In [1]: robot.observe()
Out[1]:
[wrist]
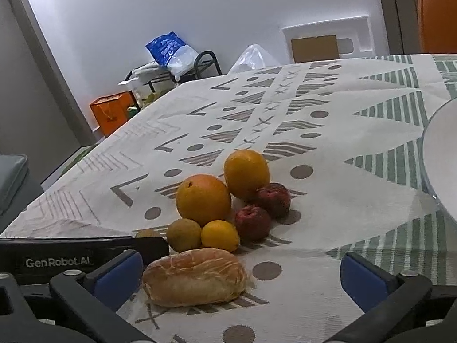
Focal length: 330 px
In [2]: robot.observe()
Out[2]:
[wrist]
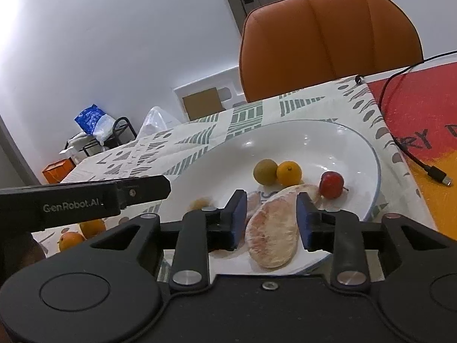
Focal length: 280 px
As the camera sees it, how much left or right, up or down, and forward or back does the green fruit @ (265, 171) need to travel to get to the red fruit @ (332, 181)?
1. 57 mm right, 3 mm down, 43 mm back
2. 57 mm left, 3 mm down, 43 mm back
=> 1
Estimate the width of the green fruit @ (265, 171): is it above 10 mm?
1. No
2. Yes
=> 2
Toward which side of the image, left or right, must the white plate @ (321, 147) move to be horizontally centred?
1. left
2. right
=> 1
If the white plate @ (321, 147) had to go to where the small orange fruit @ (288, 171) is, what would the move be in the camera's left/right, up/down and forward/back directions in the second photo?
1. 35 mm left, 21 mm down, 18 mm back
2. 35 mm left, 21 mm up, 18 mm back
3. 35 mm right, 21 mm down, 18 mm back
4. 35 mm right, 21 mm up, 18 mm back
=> 1
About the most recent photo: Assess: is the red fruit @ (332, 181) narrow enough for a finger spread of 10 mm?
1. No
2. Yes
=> 1
